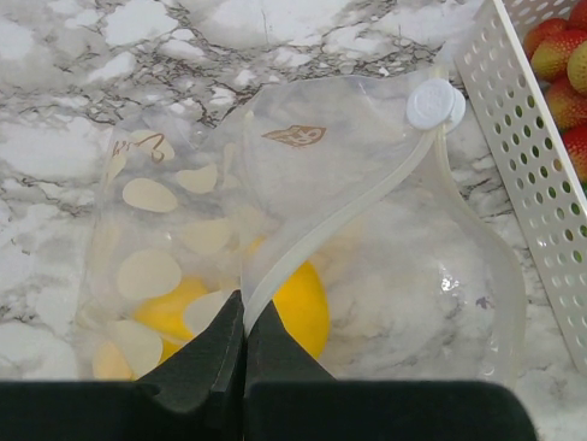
Operator: What distance separates the spot at pixel x=468, y=135 from the camera, in m?
Robot: Roughly 0.383 m
Operator: camera to the spot at pixel x=415, y=197 distance pls
Give it in m.
Robot: Roughly 0.370 m
Operator: Estimate depth: the spot at pixel x=302, y=58. Give it in m.
Robot: Roughly 0.385 m
Operator: Along the viewing direction, how far away is the spot at pixel x=373, y=216, in m?
Robot: Roughly 0.365 m
